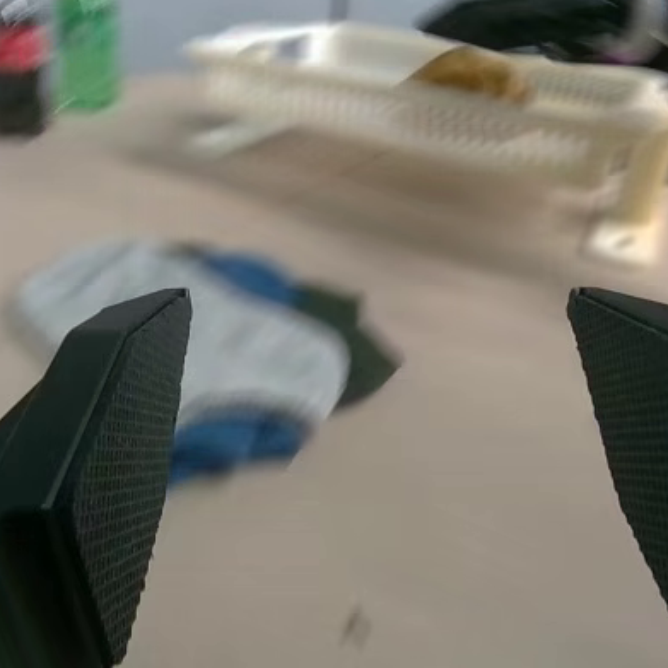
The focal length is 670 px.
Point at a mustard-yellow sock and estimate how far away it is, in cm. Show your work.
Position in the image: (470, 70)
Edge pixels: (428, 61), (527, 82)
Size in the image = sqrt((527 - 428)^2 + (82 - 61)^2) = 101 px
Actual size ≈ 6.6 cm
Distance from the camera = focal length * actual size / size in the image = 670 * 6.6 / 101 = 43.8 cm
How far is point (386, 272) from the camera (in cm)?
42.7
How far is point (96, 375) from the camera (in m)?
0.070
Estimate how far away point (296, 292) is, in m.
0.338
